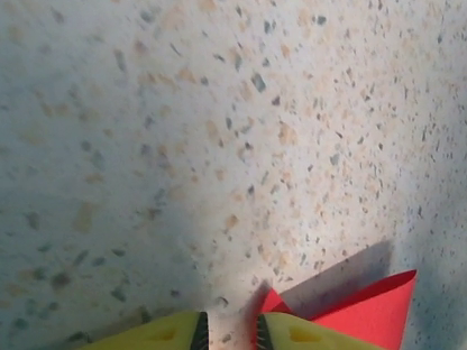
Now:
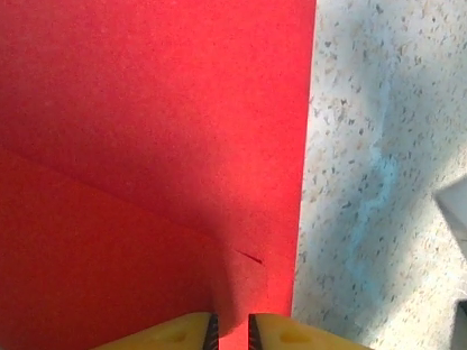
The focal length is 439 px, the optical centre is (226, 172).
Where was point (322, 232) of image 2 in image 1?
out of view
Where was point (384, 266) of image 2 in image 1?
out of view
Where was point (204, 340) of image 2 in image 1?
on the gripper
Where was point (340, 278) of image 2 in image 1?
out of view
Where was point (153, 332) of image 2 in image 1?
on the gripper
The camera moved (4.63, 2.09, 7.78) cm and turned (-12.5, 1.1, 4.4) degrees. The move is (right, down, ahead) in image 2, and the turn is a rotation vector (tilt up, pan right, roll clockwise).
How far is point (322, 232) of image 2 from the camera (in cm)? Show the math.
Same point in image 1: out of view, so can't triangulate
Depth ~ 12.6 cm
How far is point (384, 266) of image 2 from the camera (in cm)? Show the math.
Same point in image 1: out of view, so can't triangulate
Depth ~ 17.2 cm
